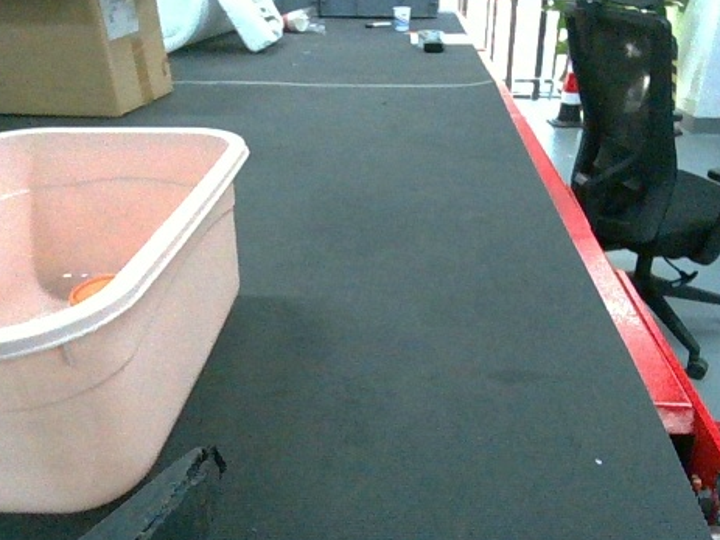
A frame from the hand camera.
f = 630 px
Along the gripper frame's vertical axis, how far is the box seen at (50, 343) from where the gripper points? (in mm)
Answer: 67 mm down
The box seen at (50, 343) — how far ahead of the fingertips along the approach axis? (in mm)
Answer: About 145 mm
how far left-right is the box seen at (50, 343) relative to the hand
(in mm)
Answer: 163 mm left
